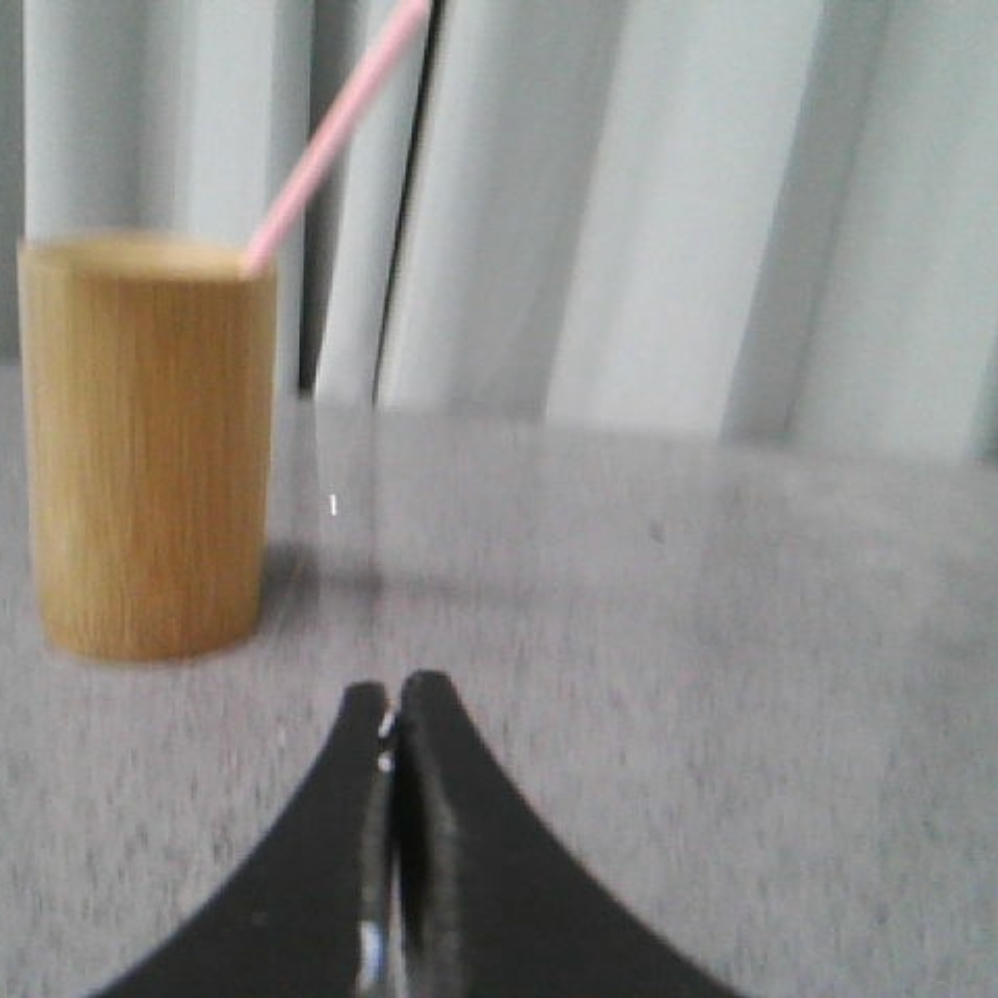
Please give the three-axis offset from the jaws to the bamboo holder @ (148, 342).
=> Left 0.078m, up 0.001m, forward 0.201m.
